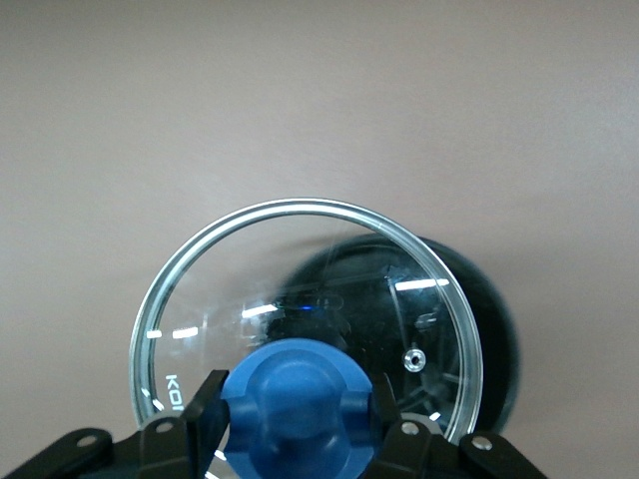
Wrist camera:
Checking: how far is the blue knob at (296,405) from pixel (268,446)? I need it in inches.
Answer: 0.7 inches
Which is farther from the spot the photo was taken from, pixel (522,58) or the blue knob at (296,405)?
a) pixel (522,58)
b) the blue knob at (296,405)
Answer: a
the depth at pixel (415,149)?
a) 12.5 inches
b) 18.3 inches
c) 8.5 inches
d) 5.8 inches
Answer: a
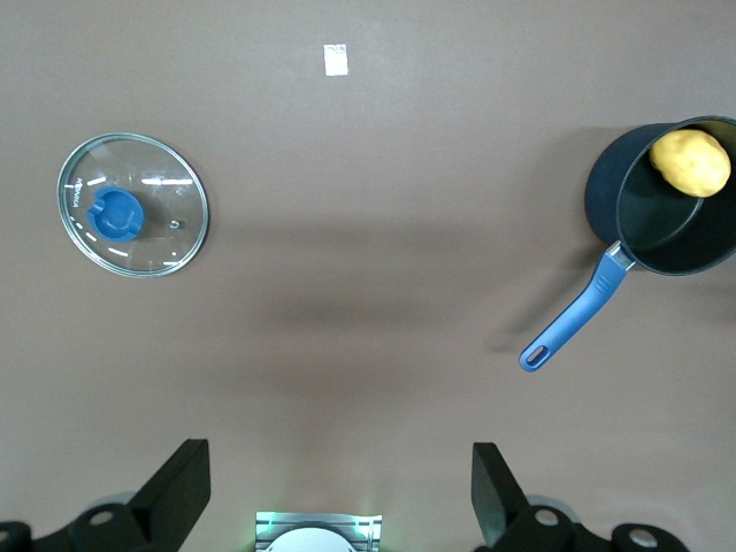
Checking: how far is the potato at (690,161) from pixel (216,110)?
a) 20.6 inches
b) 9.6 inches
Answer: a
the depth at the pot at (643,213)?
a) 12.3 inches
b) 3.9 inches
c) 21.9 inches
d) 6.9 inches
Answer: c
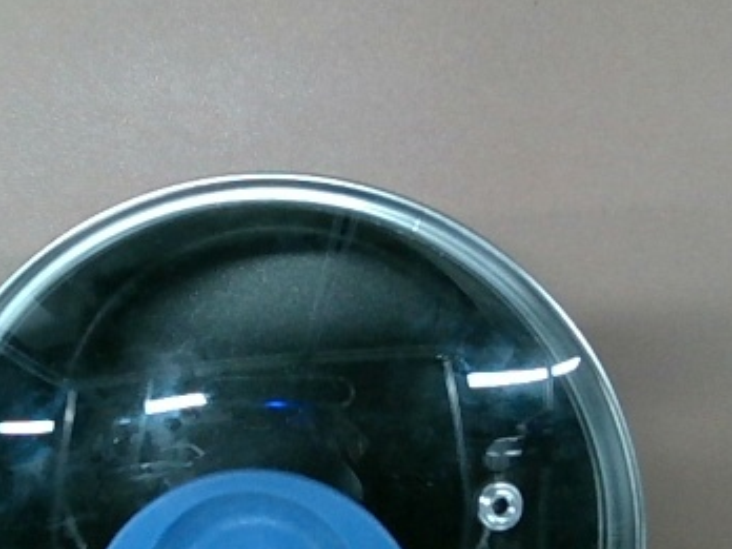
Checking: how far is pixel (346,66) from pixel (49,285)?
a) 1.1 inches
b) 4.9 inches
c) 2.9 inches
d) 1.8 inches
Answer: b
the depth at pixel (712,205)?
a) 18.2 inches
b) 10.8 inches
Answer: b
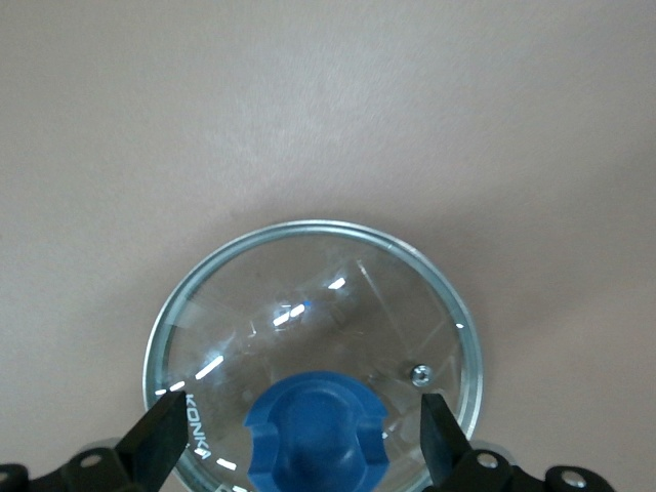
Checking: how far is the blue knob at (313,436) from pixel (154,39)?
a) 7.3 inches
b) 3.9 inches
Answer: a
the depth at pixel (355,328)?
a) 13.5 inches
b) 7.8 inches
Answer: b
